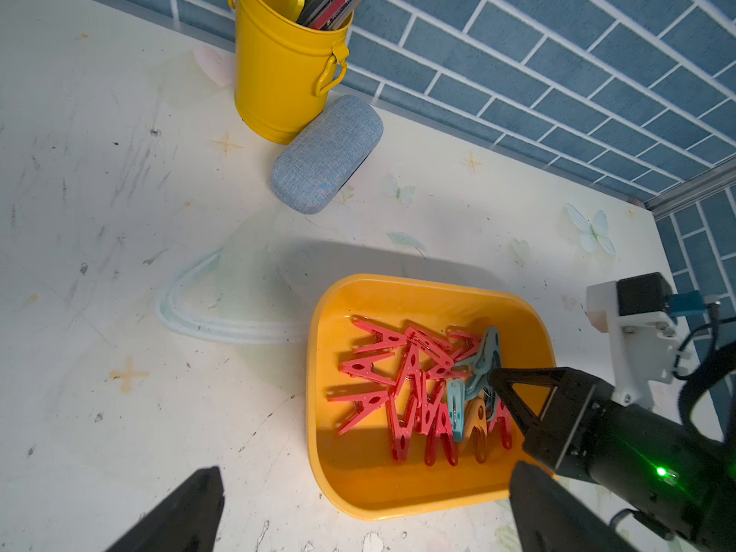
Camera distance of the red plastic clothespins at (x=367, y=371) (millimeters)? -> 284 millimeters
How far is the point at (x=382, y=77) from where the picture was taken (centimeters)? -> 41.3 centimeters
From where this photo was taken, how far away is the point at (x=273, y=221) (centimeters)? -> 30.9 centimeters
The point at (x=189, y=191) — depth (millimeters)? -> 287 millimeters
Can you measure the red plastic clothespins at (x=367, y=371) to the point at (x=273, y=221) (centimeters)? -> 16.4 centimeters
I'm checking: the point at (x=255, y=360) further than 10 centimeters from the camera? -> Yes
